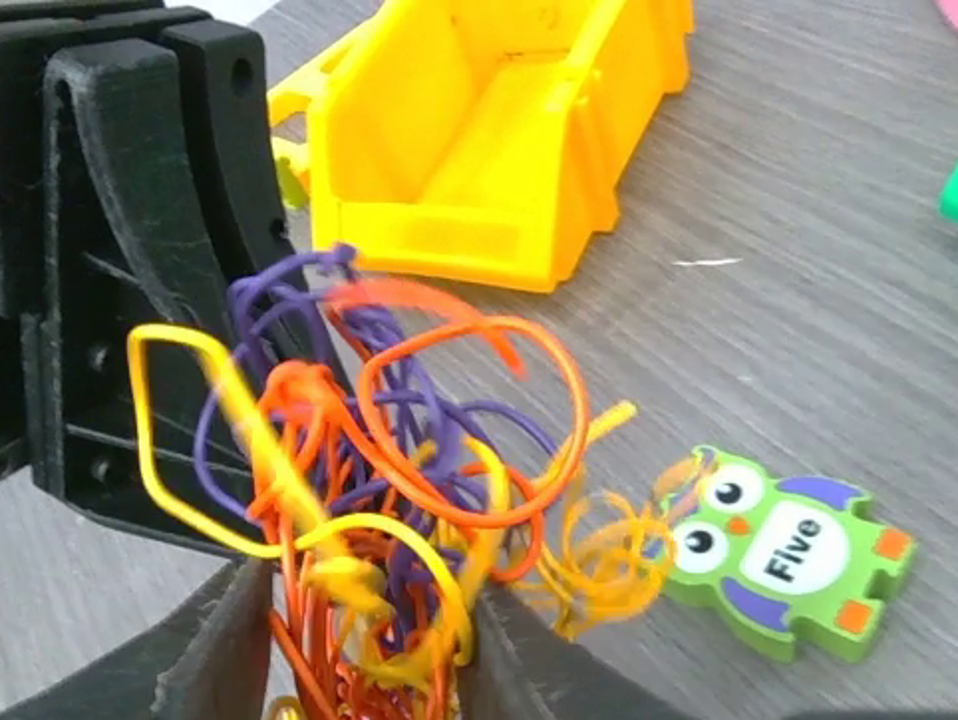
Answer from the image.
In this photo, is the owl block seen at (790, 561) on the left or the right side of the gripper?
right
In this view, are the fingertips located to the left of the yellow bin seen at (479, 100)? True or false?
true
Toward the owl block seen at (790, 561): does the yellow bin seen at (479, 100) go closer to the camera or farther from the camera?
closer
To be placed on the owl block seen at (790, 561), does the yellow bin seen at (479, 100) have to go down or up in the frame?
down
